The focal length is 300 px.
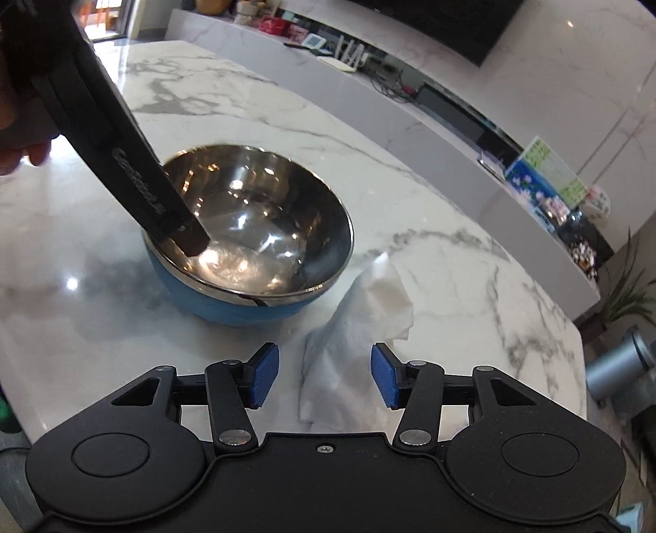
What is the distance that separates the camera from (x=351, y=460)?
1.99 inches

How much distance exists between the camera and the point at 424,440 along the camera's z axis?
54 mm

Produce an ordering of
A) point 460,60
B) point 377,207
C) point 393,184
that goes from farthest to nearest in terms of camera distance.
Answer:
point 460,60, point 393,184, point 377,207

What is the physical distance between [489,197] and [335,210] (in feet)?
4.316

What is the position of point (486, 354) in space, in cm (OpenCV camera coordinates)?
(17.0, 8.3, 28.7)

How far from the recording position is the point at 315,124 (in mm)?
458

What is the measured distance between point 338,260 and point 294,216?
0.168 feet

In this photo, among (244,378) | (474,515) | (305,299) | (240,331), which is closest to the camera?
(474,515)

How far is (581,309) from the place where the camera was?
115.0 centimetres

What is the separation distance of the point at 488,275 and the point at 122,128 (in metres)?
0.434

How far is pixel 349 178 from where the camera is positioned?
386 millimetres

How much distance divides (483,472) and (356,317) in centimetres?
10.8

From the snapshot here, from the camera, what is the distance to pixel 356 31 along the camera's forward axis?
4.305 feet

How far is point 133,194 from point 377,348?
0.112 metres

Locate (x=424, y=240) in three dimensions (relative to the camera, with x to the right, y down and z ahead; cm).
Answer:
(12.3, -4.4, 36.8)

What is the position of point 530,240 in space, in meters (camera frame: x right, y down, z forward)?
(0.950, -0.164, 1.192)

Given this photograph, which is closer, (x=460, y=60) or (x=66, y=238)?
(x=66, y=238)

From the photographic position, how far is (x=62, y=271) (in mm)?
160

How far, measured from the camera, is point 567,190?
45.15 inches

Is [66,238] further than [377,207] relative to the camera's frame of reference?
No

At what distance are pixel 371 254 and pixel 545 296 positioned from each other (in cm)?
38.7

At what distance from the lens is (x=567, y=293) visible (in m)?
1.172

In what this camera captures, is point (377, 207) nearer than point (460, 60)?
Yes
